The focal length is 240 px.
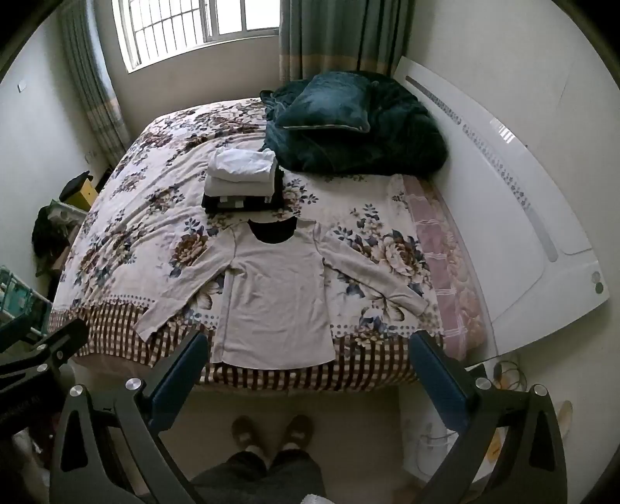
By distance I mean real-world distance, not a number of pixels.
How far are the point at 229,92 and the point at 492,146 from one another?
6.143ft

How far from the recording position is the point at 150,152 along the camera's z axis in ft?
3.575

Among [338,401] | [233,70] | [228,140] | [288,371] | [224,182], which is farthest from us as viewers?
[233,70]

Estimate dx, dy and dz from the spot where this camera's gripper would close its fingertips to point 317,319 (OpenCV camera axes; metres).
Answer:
(0.027, 0.125, 0.529)

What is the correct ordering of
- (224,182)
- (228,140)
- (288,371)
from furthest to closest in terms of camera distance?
(228,140) > (224,182) > (288,371)

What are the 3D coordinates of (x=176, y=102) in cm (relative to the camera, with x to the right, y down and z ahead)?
(-114.0, -139.0, 149.3)

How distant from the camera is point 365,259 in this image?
763mm

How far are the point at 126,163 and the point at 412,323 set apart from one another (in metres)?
1.722

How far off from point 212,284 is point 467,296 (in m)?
0.880

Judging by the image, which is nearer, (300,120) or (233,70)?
(300,120)

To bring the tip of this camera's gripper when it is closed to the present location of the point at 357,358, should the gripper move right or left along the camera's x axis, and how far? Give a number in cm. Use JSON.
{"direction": "right", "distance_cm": 13.5}

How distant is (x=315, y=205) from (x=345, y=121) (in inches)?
14.05

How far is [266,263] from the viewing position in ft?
2.471

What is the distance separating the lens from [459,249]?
0.833 meters

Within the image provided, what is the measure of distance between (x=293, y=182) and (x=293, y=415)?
3.293 ft

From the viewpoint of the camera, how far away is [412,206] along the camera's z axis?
90.4 centimetres

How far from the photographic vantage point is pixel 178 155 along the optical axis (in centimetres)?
103.9

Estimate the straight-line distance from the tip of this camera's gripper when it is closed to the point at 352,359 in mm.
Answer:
545

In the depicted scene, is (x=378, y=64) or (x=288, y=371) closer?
(x=288, y=371)

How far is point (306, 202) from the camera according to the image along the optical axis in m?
0.886

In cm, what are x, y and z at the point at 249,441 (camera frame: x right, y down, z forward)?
(-24.6, 75.5, 77.9)

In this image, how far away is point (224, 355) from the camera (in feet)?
1.940

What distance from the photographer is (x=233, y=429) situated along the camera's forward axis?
82.7 centimetres

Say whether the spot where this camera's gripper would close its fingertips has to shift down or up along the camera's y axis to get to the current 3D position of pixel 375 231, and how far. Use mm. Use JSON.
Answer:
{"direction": "up", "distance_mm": 148}

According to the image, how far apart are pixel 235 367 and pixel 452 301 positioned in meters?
0.721

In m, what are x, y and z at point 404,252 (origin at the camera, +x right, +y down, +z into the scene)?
(0.338, -0.032, 0.793)
